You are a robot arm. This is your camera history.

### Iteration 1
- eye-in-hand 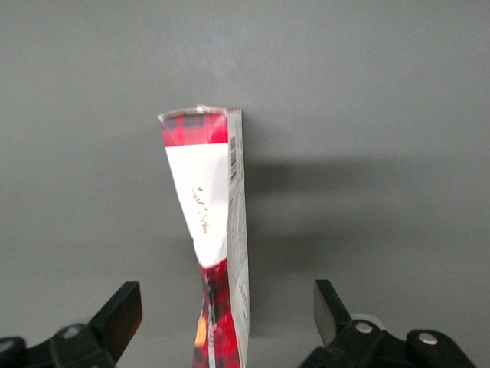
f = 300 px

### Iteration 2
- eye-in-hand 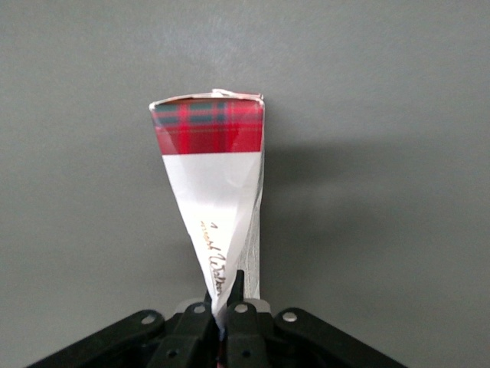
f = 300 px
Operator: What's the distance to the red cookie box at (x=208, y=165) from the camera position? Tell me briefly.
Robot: Close to 0.131 m.
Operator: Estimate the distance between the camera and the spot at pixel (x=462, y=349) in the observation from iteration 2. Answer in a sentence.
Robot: The camera is 0.269 m from the spot at pixel (x=462, y=349) in the observation from iteration 2.
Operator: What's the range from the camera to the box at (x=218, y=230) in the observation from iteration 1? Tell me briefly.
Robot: 0.187 m, roughly.
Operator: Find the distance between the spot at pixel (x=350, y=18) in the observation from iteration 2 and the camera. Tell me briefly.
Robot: Maybe 0.203 m.
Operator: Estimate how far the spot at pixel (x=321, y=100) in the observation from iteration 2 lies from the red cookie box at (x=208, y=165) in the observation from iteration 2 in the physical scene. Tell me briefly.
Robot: ~0.125 m
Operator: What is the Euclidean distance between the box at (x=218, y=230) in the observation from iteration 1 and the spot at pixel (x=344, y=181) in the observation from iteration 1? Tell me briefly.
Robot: Estimated: 0.143 m.
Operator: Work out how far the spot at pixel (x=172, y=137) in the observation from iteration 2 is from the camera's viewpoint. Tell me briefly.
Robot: Estimated at 0.131 m.
